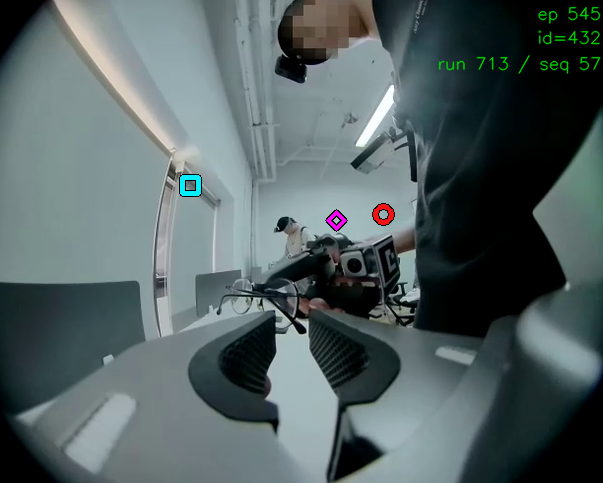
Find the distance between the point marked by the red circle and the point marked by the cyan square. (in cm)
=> 280 centimetres
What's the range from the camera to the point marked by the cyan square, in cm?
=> 90 centimetres
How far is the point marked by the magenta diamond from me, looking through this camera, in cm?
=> 243 centimetres
